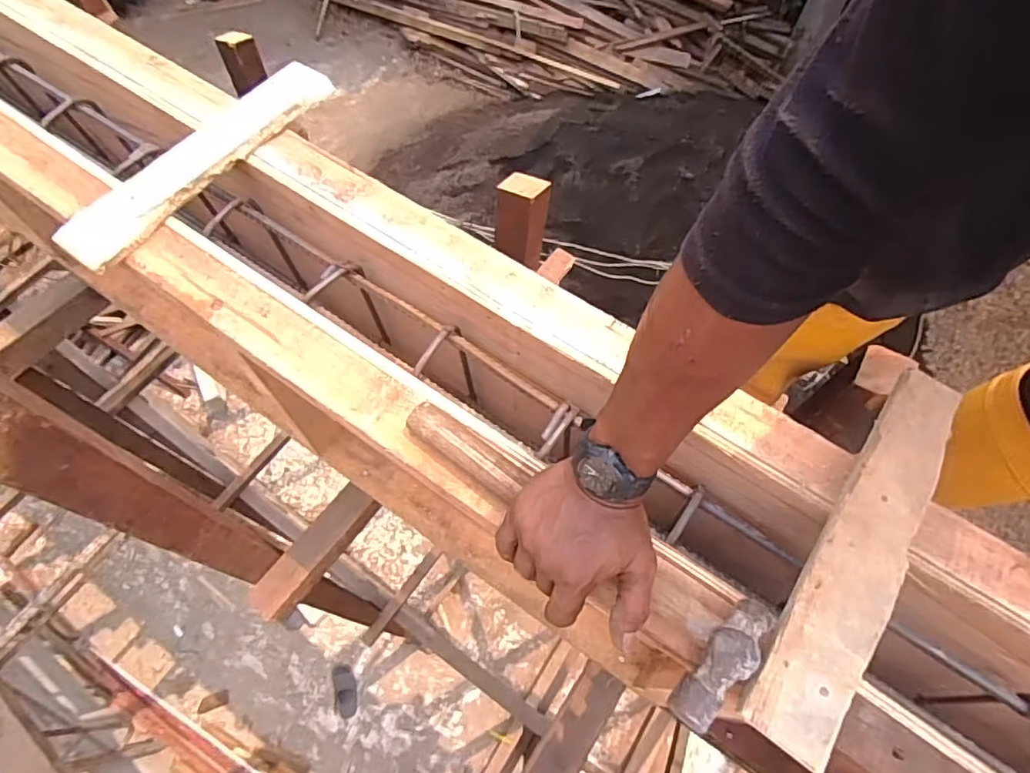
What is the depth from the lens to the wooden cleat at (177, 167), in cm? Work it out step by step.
Opposite edges: (70, 257), (326, 76)
Actual size across the view ≈ 35.0 cm
Size in pixels = √((326 − 70)² + (257 − 76)²) = 314 px
Focal length ≈ 570 px
Distance from the camera = focal length × actual size / size in pixels = 570 × 35.0 / 314 = 63.5 cm
